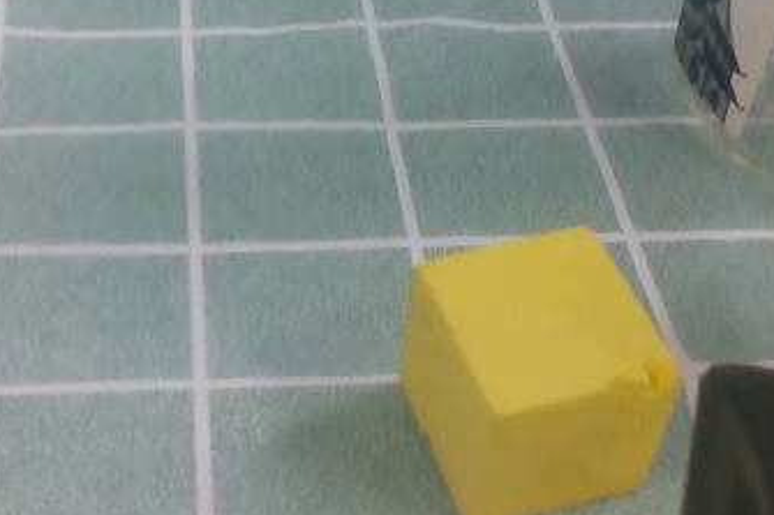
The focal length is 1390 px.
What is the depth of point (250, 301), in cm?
28.7
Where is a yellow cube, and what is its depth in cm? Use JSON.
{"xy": [534, 375], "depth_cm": 22.7}
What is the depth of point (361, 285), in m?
0.29
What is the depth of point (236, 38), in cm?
35.4
